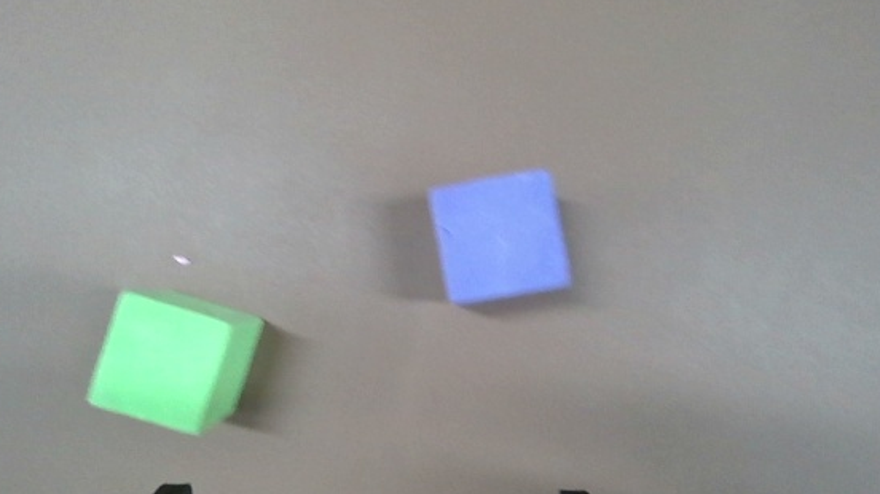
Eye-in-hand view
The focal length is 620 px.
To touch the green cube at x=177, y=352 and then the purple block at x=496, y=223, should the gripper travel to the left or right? Right.
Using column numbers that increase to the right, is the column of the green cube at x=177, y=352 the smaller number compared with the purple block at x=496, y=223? Yes.
